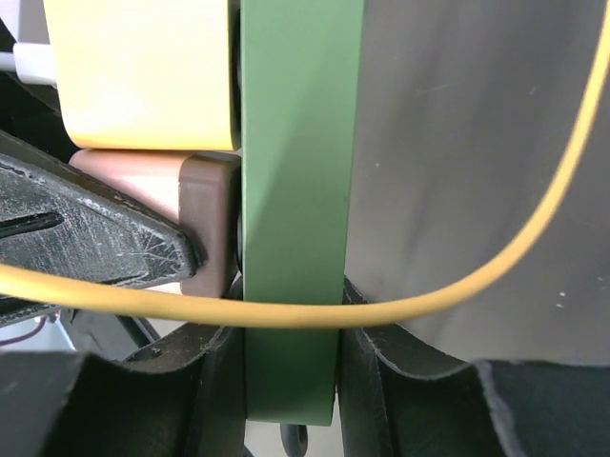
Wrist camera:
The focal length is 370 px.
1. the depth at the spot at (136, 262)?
9.9 cm.
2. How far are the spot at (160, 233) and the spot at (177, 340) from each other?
2.8 cm.
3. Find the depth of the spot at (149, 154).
9.9 cm.
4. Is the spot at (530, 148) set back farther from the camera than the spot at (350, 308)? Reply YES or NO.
YES.
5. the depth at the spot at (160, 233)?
9.6 cm.
